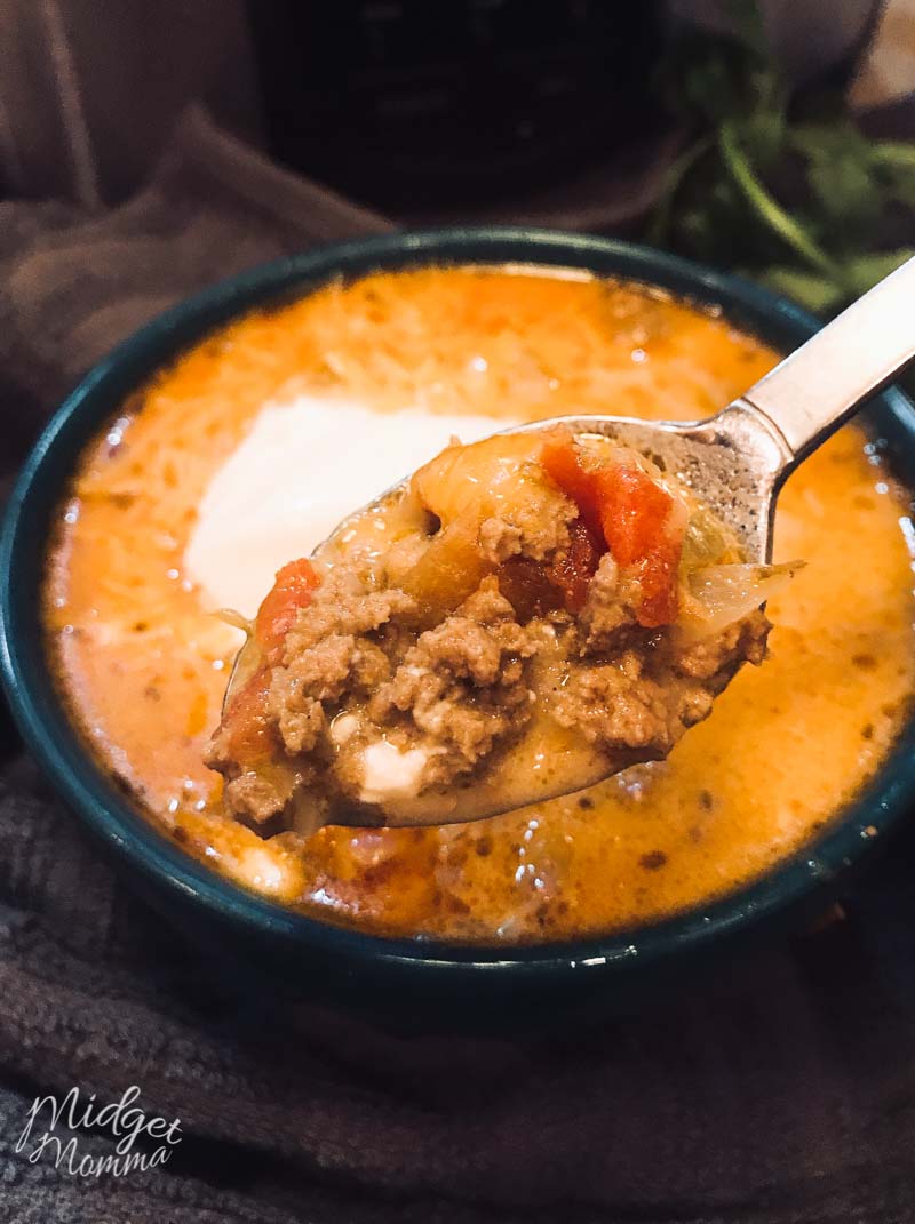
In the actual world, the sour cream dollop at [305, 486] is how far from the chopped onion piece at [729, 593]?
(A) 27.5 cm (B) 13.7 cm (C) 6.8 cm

(C) 6.8 cm

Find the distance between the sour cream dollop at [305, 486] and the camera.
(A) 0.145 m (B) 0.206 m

(B) 0.206 m

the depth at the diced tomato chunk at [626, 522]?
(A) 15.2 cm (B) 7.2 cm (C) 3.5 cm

(A) 15.2 cm

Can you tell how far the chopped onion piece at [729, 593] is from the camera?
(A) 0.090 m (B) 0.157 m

(B) 0.157 m

